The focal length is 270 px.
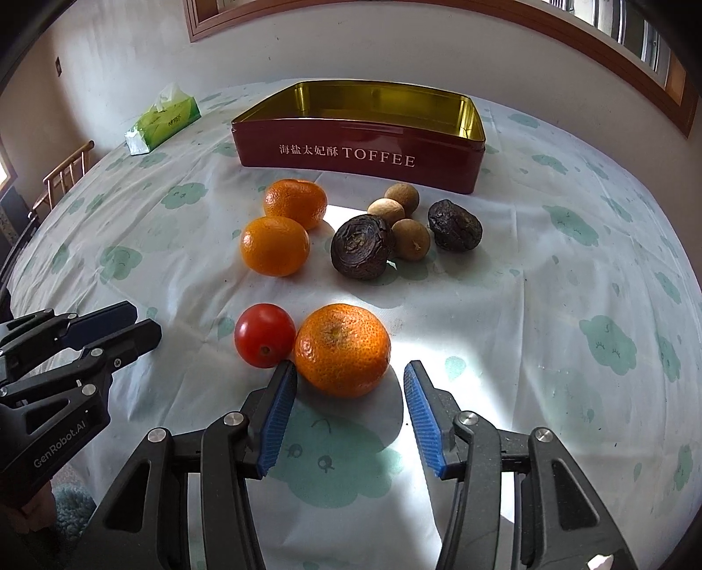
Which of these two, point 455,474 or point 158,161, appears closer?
point 455,474

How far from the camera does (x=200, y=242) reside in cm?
18.2

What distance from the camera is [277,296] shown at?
153 millimetres

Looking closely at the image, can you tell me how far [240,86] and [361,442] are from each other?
805 millimetres

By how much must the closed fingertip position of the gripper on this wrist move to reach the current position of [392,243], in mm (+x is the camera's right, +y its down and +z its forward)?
(21, -66, 14)

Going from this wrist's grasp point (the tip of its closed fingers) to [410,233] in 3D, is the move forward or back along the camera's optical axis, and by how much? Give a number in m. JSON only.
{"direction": "forward", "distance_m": 0.021}

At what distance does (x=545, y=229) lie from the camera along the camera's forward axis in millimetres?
181

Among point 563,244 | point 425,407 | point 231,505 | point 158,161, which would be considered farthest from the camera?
point 158,161

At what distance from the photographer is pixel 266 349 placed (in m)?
0.11

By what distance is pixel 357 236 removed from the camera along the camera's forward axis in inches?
5.76

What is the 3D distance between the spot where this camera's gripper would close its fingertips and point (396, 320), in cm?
3.7

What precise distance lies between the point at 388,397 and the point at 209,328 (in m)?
0.11

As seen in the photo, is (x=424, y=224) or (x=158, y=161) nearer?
(x=424, y=224)

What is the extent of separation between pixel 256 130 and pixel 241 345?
19.9cm

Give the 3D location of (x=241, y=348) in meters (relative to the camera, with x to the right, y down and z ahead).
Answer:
(-0.049, 0.023, 0.113)

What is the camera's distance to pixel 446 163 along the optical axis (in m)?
0.18

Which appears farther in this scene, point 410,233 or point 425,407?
point 410,233

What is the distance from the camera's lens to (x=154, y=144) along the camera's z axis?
0.32 meters

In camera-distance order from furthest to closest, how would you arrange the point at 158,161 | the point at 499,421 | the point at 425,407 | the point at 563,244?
1. the point at 158,161
2. the point at 563,244
3. the point at 499,421
4. the point at 425,407

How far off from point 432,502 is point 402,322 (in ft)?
0.31

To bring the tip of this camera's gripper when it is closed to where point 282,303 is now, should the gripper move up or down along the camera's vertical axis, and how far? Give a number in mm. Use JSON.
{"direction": "up", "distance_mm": 33}

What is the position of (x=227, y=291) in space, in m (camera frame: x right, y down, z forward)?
(-0.076, -0.004, 0.156)

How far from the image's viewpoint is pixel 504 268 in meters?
0.16

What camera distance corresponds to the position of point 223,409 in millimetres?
118

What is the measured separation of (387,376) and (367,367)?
28 mm

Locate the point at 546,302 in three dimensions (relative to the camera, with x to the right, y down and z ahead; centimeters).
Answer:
(13.0, 0.3, 14.4)

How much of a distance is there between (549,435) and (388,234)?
0.395ft
